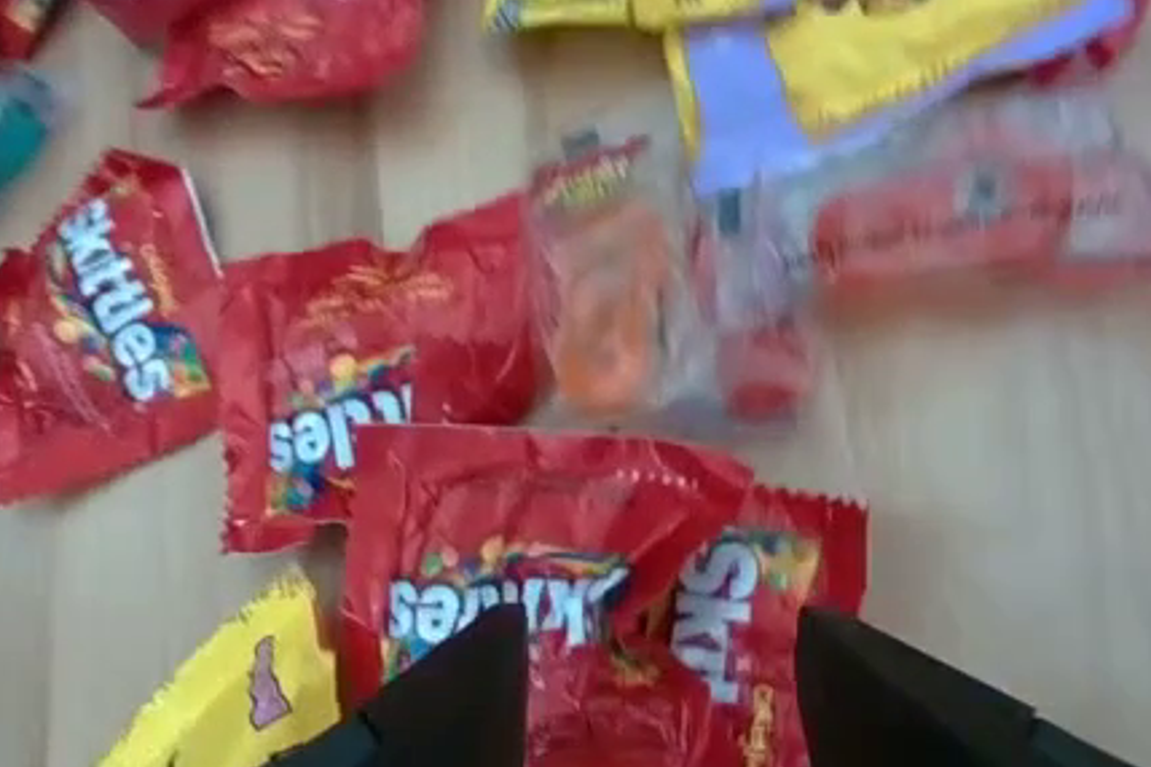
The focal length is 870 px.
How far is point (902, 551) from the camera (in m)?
0.155
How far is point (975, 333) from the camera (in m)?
0.160
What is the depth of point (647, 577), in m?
0.145
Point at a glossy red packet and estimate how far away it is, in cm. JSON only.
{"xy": [376, 333], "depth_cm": 18.1}
